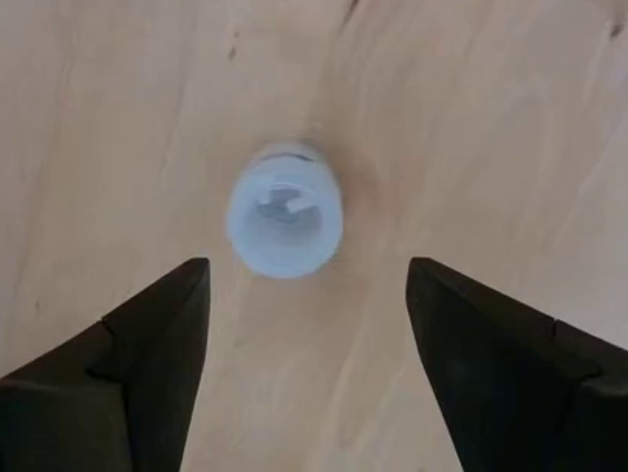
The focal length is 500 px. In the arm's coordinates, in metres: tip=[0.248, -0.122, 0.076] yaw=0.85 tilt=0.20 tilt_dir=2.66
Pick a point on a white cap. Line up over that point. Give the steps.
White cap: pixel (285, 203)
Where the gripper would land: (304, 255)
Gap right in the picture ≈ -0.005 m
Gap up in the picture ≈ 0.013 m
Picture right, in the arm's axes = (cos(yaw), sin(yaw)) = (cos(0.85), sin(0.85)) = (0.660, 0.751)
Picture up, in the arm's axes = (-sin(yaw), cos(yaw)) = (-0.751, 0.660)
Move = gap right * picture right + gap up * picture up = -0.005 * (0.660, 0.751) + 0.013 * (-0.751, 0.660) = (-0.013, 0.005) m
New position = tip + move = (0.248, -0.122) + (-0.013, 0.005) = (0.235, -0.117) m
Length of the move = sqrt((-0.013)^2 + 0.005^2) = 0.014 m
Already lined up (within 0.02 m)? 0.014 < 0.02, so yes
